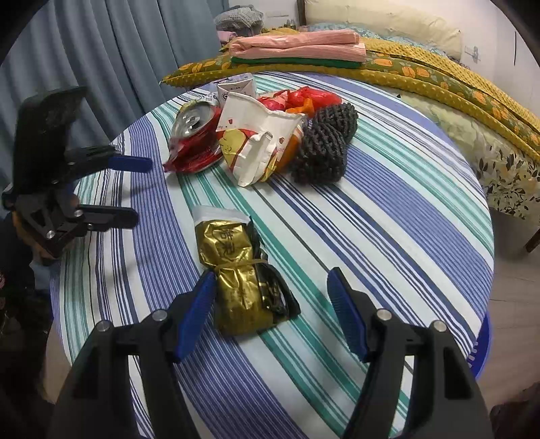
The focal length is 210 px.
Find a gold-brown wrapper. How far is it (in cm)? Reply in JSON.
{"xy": [252, 288], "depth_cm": 11.4}
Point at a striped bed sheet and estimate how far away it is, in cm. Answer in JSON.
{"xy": [405, 223], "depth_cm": 15.0}
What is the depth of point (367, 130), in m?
0.23
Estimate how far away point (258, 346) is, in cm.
11.6
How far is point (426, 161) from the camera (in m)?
0.19
